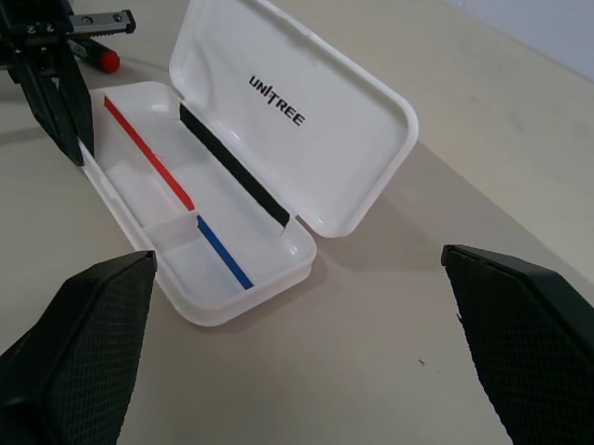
1. Jaw opening for the lid, in centimetres? Return JSON.
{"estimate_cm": 9.3}
2. Which one is more in the foreground, the lid or the red marker at pixel (92,52)? Return JSON.
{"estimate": "lid"}
